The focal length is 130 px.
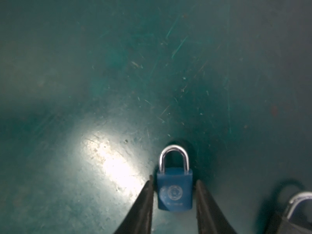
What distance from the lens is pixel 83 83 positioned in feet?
0.35

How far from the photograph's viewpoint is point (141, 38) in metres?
0.10

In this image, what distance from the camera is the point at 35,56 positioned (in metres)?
0.11

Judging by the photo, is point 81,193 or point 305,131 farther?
point 81,193

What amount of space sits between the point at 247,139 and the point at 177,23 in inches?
3.65

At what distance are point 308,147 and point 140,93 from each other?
12.8 cm

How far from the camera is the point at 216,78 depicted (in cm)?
8.8

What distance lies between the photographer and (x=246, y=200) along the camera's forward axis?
93mm

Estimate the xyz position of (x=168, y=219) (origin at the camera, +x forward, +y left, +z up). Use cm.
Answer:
(10.6, -1.1, -7.6)

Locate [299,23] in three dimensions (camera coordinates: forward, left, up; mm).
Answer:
(74, -97, 60)

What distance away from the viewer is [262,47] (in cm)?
8.0

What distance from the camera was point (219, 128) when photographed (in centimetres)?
9.1

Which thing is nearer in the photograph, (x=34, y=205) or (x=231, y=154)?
(x=231, y=154)

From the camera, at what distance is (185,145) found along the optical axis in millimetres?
97

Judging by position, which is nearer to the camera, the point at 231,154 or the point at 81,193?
the point at 231,154

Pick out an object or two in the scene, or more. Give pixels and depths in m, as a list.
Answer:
- dark padlock [297,220]: 0.083 m
- closed blue padlock [174,192]: 0.091 m

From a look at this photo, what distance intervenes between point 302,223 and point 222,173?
6.2 cm
